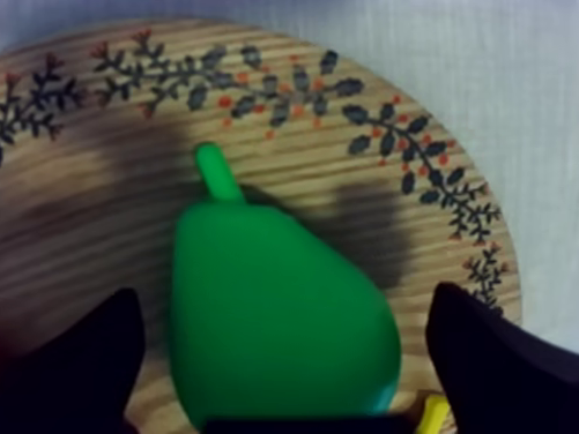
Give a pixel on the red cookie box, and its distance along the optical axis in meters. no red cookie box in view
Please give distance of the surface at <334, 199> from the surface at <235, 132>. 0.042m
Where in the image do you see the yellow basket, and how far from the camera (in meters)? not found
